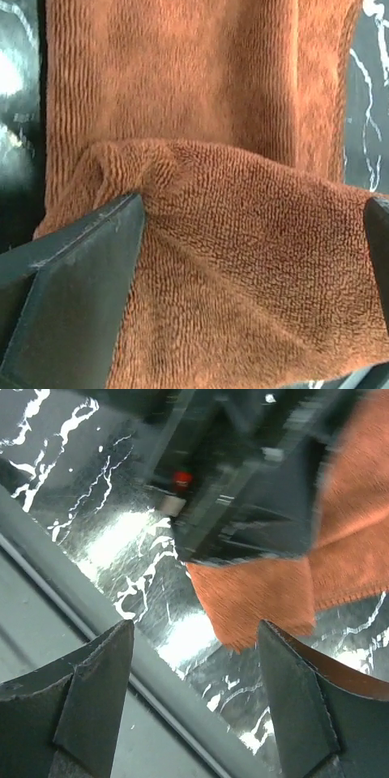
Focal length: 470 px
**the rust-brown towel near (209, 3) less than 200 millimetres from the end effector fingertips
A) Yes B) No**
A

